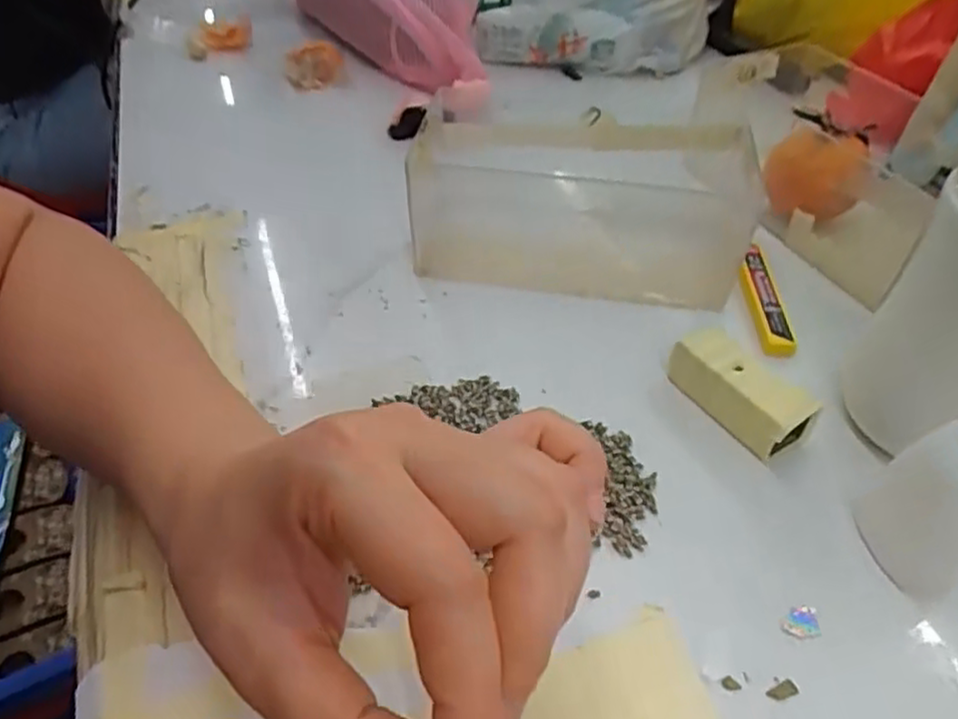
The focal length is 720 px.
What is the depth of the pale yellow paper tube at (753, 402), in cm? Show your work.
Opposite edges: (682, 338), (800, 439)
Real size ~ 7.2 cm
Size in the image = sqrt((800 - 682)**2 + (439 - 338)**2) = 155 px
Distance from the camera = focal length * real size / size in the image = 720 * 7.2 / 155 = 33.4 cm
